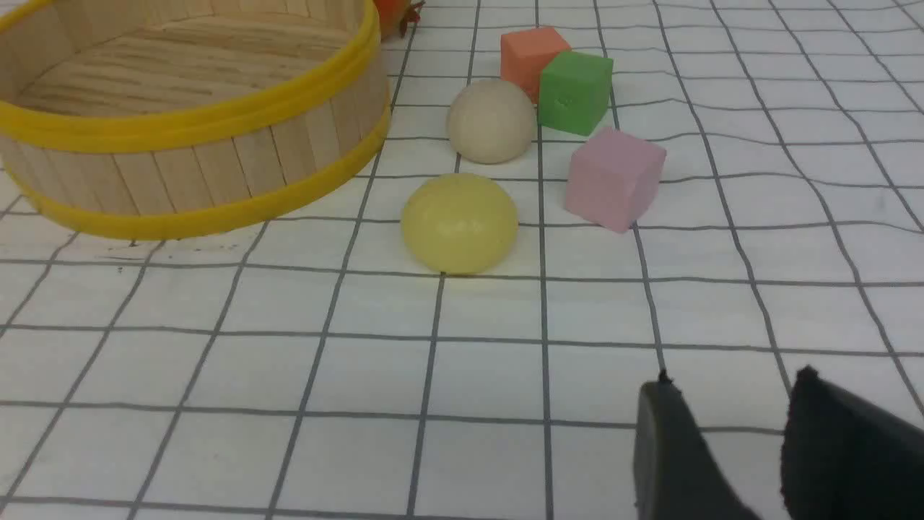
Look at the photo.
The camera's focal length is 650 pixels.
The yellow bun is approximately 5.4 cm in width.
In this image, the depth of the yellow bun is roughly 28.7 cm.
